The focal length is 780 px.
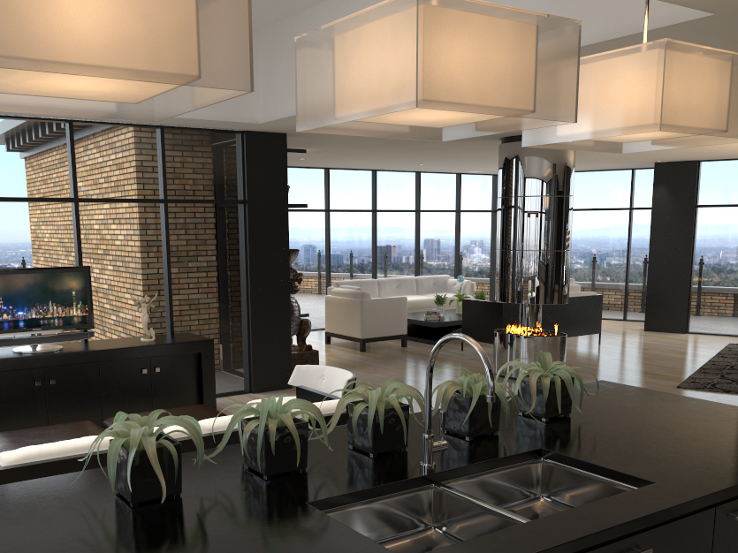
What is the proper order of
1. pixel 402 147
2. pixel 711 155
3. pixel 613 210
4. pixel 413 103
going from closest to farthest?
pixel 413 103, pixel 402 147, pixel 711 155, pixel 613 210

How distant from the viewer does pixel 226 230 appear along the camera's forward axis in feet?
26.8

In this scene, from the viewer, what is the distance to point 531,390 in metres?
2.78

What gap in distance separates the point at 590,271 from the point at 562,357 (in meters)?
6.43

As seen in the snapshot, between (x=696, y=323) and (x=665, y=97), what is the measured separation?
11446 mm

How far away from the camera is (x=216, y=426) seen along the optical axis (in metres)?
3.92

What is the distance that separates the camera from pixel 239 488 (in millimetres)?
2086

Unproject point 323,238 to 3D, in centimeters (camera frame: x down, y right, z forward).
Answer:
(-63, -78, 1353)

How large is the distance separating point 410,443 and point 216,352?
5874mm

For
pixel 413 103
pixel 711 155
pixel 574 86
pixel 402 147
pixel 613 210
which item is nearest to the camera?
pixel 413 103

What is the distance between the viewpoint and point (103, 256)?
24.4ft

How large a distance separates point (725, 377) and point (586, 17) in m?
6.01

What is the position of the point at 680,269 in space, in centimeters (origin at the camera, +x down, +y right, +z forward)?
(-9, 501, 1282)

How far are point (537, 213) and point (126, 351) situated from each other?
4641mm

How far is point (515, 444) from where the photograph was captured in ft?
8.28

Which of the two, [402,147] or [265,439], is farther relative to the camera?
[402,147]

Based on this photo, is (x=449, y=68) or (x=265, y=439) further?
(x=265, y=439)

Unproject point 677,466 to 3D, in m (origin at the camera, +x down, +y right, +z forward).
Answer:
(0.56, 0.91, 2.29)

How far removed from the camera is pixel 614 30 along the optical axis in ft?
14.2

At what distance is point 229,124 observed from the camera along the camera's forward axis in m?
7.69

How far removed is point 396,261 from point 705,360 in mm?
5876

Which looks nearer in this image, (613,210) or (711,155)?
(711,155)

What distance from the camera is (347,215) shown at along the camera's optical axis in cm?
1378
